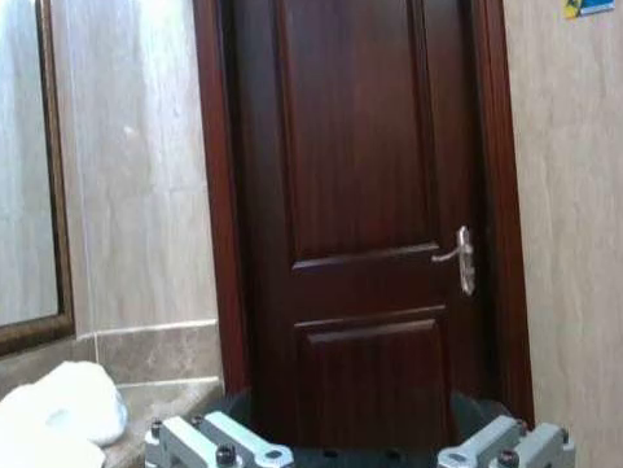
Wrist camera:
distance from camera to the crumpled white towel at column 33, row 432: 714 mm.
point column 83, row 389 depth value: 815 mm.
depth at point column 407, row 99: 1213 mm.
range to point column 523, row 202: 1069 mm.
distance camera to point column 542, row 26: 1081 mm.
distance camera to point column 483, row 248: 1156 mm.
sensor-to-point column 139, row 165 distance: 1225 mm.
